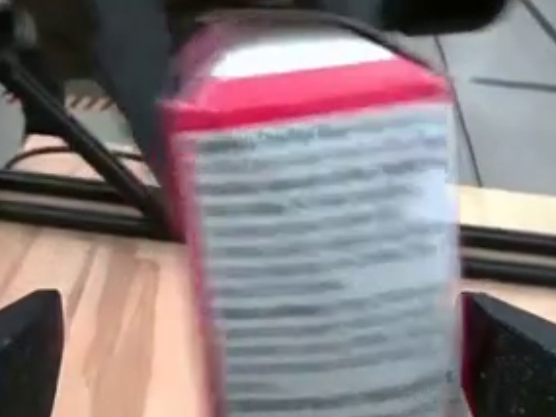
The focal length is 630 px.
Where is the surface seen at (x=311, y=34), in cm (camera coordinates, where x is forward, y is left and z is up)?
(10.1, -0.5, 2.7)

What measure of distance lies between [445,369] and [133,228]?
2.158 feet

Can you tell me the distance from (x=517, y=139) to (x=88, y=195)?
8.467 feet

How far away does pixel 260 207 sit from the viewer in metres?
0.086

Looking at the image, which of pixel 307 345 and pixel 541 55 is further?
pixel 541 55

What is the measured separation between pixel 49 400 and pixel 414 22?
0.572 ft

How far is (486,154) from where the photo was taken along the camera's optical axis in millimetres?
2814

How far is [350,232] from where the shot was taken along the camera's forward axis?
8.7 centimetres

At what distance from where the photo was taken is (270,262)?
0.286ft

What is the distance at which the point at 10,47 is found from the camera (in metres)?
0.185

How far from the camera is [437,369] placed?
9.5cm

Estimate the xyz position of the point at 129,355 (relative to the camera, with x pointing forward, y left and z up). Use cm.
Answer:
(59.1, 14.2, -14.0)

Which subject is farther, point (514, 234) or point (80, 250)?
point (514, 234)

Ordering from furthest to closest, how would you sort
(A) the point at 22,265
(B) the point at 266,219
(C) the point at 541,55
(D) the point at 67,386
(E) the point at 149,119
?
(C) the point at 541,55 > (A) the point at 22,265 > (D) the point at 67,386 > (E) the point at 149,119 > (B) the point at 266,219

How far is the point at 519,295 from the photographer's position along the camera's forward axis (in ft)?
2.475

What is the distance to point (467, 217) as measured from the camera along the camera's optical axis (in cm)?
85.1

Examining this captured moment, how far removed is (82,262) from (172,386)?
190mm

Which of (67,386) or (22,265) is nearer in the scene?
(67,386)

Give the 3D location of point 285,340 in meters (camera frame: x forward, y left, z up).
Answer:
(0.090, -0.001, -0.018)

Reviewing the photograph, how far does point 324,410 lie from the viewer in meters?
0.093

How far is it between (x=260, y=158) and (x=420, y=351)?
0.119ft

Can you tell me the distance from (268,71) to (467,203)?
32.51 inches

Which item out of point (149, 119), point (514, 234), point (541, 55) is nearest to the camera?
point (149, 119)
